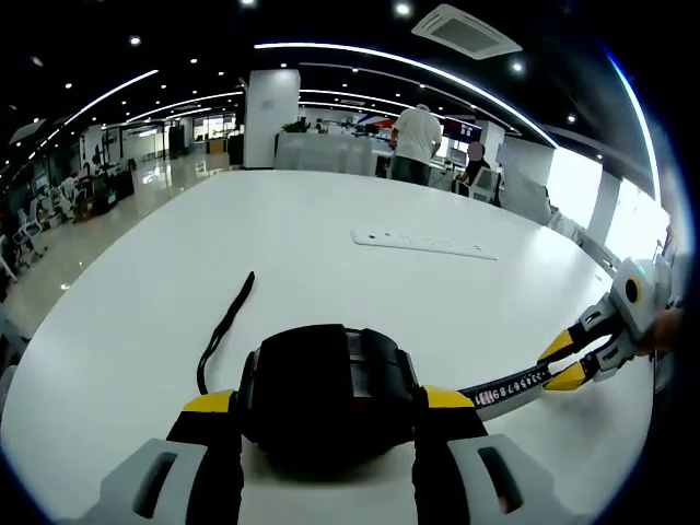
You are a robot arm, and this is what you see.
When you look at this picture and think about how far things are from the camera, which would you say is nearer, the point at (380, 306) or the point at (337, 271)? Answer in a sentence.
The point at (380, 306) is nearer.
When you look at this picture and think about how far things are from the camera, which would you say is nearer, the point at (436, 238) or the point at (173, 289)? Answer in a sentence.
The point at (173, 289) is nearer.
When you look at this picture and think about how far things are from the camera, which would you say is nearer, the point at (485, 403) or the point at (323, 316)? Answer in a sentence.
The point at (485, 403) is nearer.
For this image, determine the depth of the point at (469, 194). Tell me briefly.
259 centimetres from the camera.
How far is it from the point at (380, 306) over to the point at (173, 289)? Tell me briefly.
Around 23 centimetres.
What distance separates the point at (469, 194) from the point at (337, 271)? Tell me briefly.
Estimated: 310 centimetres.
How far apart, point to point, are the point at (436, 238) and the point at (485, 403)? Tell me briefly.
Roughly 32 centimetres.
